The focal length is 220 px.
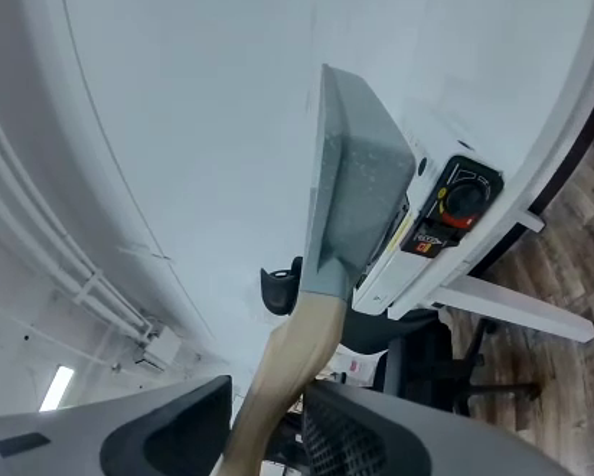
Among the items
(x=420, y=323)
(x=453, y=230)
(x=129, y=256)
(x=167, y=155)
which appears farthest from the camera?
(x=129, y=256)

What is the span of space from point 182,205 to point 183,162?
1.051ft

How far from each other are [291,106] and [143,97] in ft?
2.23

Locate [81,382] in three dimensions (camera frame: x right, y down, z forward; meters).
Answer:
(-3.058, 1.991, 1.779)

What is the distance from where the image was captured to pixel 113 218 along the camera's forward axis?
4.830 feet

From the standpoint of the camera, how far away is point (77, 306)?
6.422ft

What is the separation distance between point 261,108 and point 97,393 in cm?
430.8

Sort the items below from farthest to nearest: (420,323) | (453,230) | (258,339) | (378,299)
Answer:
(258,339)
(420,323)
(378,299)
(453,230)

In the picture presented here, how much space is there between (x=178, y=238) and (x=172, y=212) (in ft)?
0.87

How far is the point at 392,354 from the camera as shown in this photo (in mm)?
566

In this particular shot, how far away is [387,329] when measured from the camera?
0.82 meters

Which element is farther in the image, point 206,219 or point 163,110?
point 206,219

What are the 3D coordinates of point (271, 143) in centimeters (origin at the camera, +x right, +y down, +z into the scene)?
(-9.6, -38.8, 86.9)

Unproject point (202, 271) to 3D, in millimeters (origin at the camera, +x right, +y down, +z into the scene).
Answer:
(-815, 282, 1752)

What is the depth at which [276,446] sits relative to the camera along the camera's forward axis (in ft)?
4.20

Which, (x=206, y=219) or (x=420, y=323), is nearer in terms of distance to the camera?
(x=420, y=323)

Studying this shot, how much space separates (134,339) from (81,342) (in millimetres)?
831

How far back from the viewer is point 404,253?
0.30 meters

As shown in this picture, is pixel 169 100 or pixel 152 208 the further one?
pixel 152 208

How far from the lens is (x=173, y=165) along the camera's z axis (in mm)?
1028

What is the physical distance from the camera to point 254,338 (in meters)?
2.75

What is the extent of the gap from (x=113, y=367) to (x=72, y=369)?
2.411 ft

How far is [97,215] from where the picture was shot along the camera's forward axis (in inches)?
58.46
